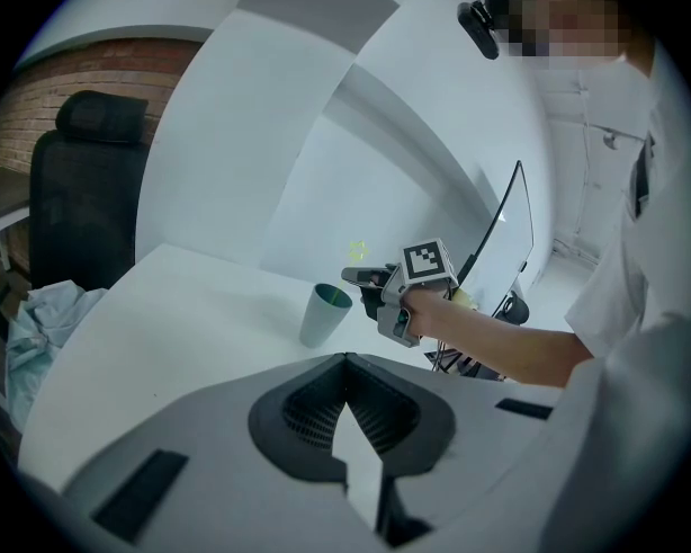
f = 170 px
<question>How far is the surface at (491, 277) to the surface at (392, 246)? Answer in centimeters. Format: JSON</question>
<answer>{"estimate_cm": 70.9}</answer>
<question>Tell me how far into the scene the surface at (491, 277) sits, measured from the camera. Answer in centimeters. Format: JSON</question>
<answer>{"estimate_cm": 89.7}</answer>
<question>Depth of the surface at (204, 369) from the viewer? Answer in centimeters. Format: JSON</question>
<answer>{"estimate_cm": 18.3}</answer>
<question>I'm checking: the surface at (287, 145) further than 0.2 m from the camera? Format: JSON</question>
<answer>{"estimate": true}</answer>
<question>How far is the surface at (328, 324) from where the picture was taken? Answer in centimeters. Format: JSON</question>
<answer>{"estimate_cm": 30.3}</answer>
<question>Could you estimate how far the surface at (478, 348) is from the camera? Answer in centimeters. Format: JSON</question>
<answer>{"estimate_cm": 17.9}</answer>
